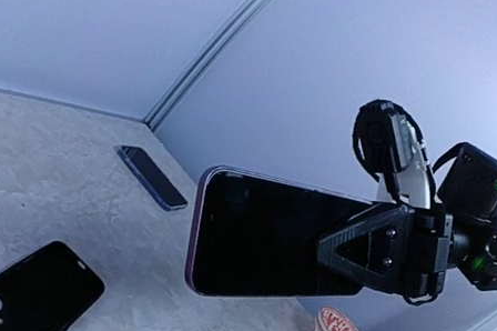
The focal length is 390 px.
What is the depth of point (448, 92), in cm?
70.1
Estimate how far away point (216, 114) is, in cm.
88.3
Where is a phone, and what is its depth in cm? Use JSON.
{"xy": [259, 226], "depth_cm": 21.9}
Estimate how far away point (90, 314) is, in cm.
34.9
